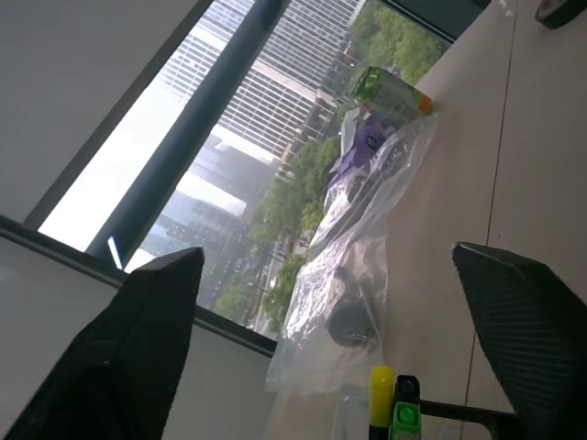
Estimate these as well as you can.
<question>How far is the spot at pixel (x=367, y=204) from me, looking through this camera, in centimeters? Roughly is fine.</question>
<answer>around 46 centimeters</answer>
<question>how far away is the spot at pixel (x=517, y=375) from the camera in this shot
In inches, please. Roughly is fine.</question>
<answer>around 3 inches</answer>
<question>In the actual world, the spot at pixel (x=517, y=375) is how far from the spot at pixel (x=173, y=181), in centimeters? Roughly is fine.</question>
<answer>around 88 centimeters</answer>
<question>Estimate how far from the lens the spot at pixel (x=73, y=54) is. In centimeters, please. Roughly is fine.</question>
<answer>around 80 centimeters</answer>
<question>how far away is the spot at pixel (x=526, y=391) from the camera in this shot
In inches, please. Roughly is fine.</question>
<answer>around 3 inches</answer>
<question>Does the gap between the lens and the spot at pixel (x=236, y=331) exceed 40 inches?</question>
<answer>no</answer>
